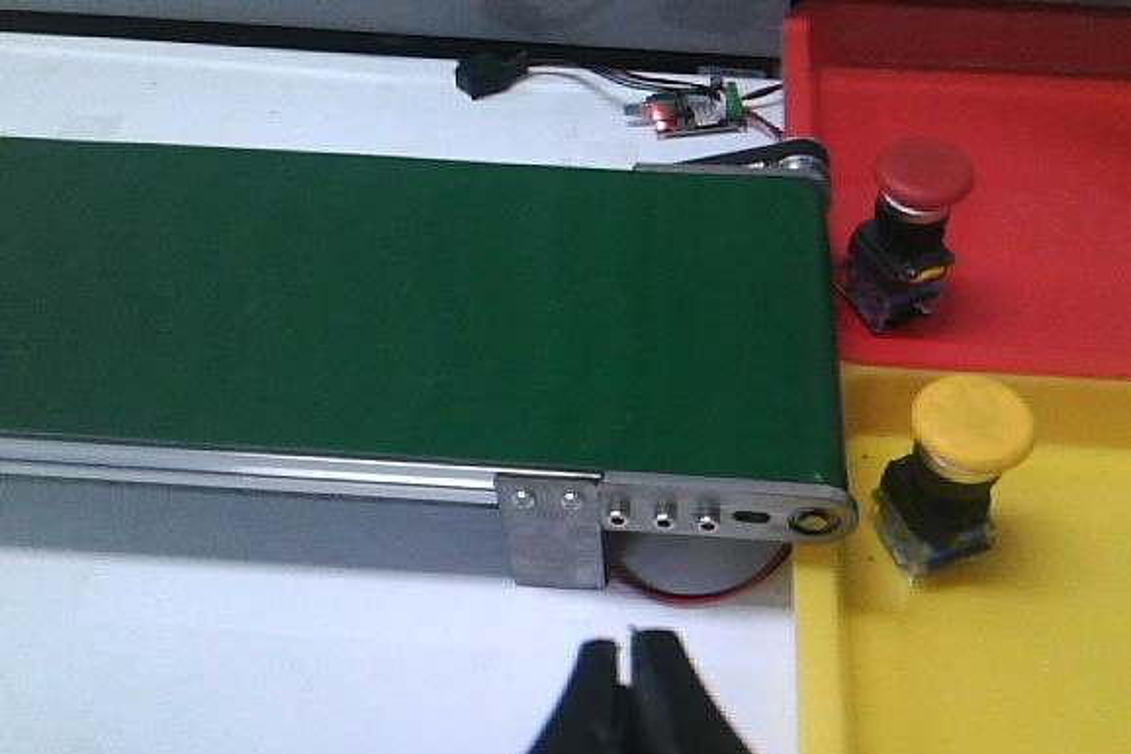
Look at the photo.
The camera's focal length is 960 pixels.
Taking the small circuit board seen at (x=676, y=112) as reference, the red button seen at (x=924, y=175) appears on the right side in the photo.
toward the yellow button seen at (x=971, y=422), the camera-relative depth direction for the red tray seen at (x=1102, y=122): closer
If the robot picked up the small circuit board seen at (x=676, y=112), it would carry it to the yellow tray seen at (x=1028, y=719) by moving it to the right in the frame.
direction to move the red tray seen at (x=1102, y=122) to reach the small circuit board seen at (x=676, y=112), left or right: left
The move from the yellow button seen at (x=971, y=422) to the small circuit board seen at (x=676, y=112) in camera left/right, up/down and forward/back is 7.9 centimeters to the left, 17.1 centimeters up and 21.6 centimeters forward.
